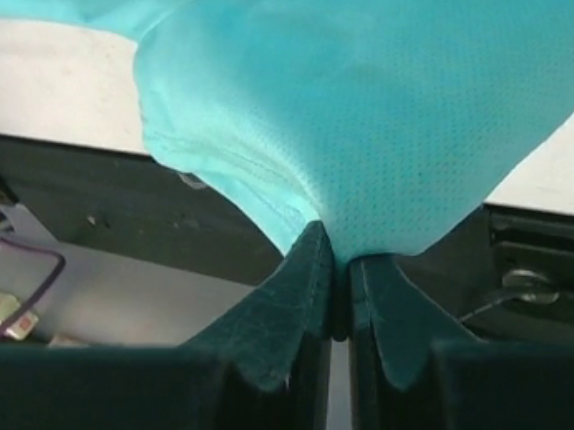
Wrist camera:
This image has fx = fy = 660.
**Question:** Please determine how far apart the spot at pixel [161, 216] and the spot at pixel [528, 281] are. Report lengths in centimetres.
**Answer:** The vector from the spot at pixel [161, 216] to the spot at pixel [528, 281] has a length of 26.5 centimetres.

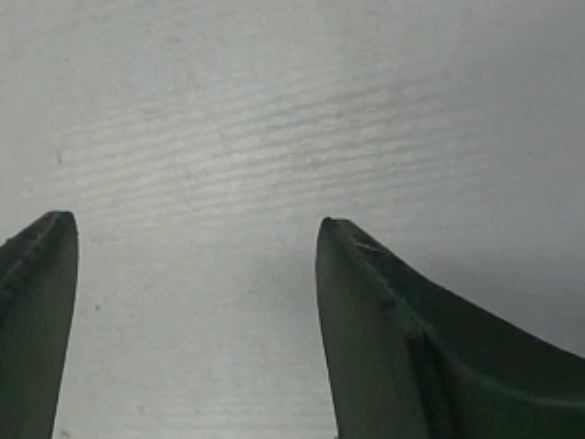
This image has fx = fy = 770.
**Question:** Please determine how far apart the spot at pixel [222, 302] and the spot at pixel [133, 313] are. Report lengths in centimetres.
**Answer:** The vector from the spot at pixel [222, 302] to the spot at pixel [133, 313] has a length of 2.9 centimetres.

